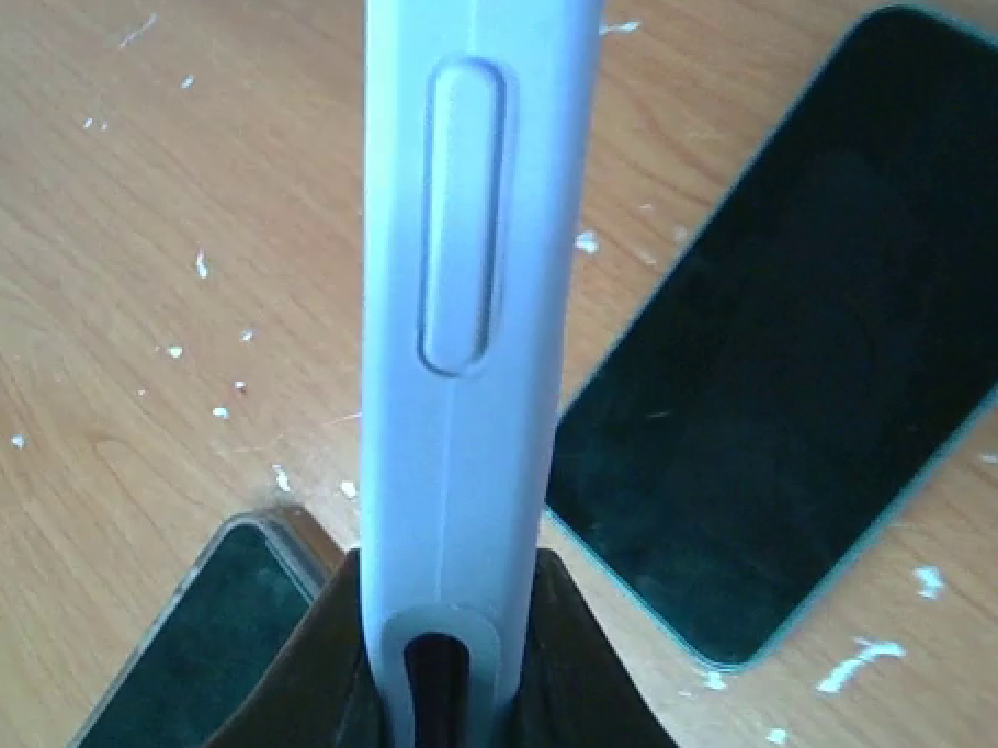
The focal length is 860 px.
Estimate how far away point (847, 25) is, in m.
0.202
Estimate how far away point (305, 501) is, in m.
0.264
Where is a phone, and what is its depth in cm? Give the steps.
Location: (939, 200)
Endpoints: (722, 207), (964, 423)
Apparent size = sqrt((964 - 722)^2 + (423 - 207)^2) = 324 px
True size ≈ 6.9 cm
Distance from the camera = focal length * true size / apparent size = 860 * 6.9 / 324 = 18.3 cm
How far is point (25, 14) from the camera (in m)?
0.367
